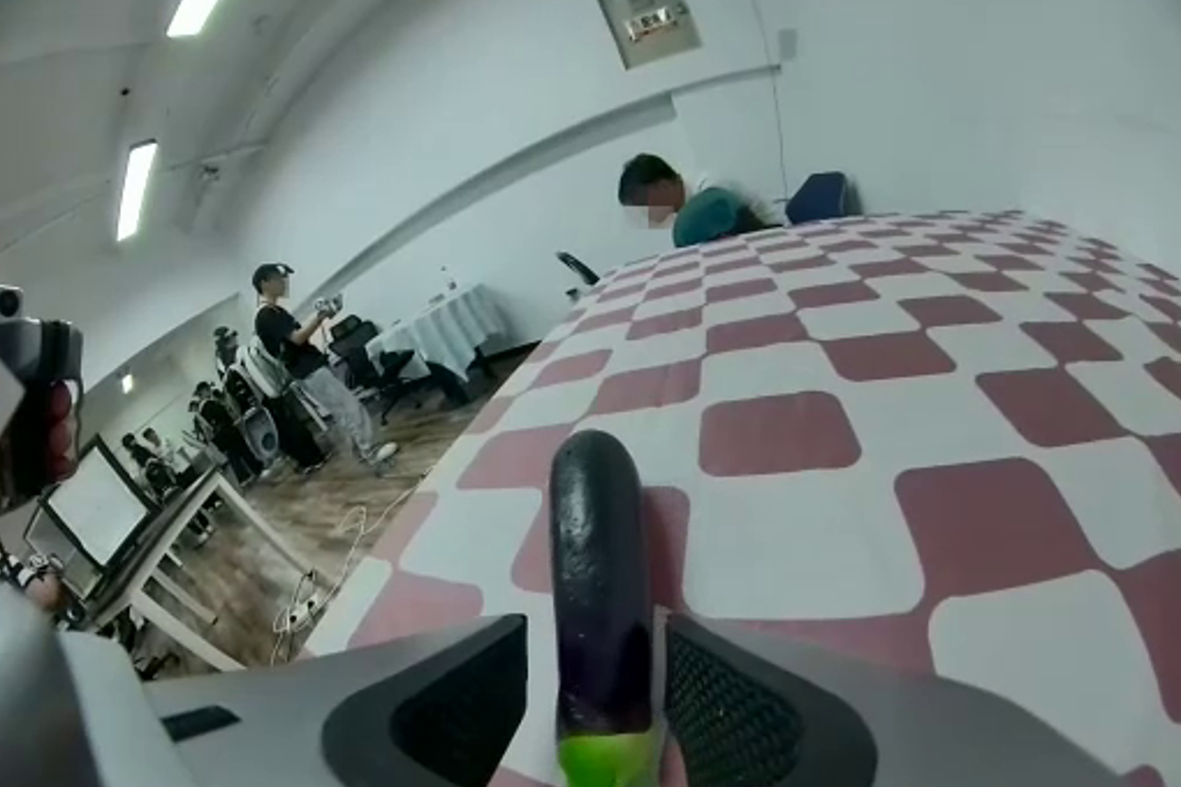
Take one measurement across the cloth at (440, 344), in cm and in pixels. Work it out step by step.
Actual span ≈ 51.9 cm
Endpoints: (421, 310), (461, 379)
Span in the image = √((461 − 421)² + (379 − 310)²) = 80 px
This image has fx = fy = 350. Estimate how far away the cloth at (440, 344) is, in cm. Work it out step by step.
Distance = focal length × actual span ÷ span in the image = 350 × 51.9 ÷ 80 = 227.1 cm
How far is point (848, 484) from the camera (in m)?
0.140
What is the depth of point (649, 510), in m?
0.173
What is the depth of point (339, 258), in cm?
268.7
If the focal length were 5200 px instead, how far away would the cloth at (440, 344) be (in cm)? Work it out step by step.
Distance = focal length × actual span ÷ span in the image = 5200 × 51.9 ÷ 80 = 3373.5 cm
